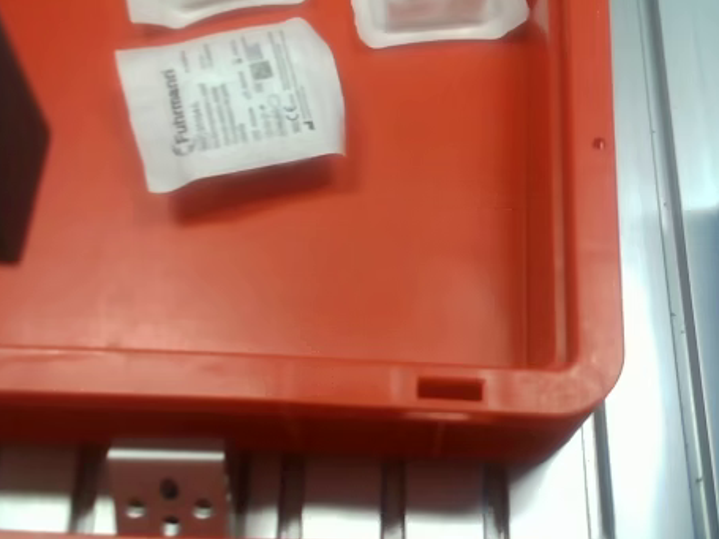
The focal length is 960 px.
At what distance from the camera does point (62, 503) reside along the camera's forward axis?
0.375m

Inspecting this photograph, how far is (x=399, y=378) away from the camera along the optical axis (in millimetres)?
310

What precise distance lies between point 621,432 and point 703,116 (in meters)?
0.154

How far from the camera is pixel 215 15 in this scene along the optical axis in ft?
1.482

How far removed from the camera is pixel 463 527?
369 millimetres

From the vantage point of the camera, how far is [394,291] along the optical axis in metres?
0.404

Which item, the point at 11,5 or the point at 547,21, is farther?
the point at 11,5

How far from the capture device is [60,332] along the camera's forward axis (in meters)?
0.398

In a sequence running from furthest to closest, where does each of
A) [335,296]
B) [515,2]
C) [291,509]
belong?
[515,2] > [335,296] > [291,509]

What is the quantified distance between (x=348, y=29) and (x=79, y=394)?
225 mm

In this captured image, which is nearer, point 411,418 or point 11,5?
point 411,418

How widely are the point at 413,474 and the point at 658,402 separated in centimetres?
10.3

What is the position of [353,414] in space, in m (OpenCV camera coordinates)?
(-0.002, 0.048, 0.316)

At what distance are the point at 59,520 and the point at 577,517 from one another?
19.8 cm

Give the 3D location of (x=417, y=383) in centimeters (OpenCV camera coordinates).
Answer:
(1.9, 3.7, 30.9)

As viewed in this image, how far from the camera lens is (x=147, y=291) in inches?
15.94

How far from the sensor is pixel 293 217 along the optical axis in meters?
0.417

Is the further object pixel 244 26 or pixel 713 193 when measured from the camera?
pixel 244 26

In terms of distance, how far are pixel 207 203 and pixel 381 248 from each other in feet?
0.257

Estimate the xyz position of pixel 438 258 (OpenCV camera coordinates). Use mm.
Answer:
(34, -5, 410)

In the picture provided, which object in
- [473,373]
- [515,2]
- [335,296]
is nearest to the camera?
[473,373]

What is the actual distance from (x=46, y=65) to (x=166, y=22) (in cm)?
5.7

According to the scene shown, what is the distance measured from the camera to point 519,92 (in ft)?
1.442
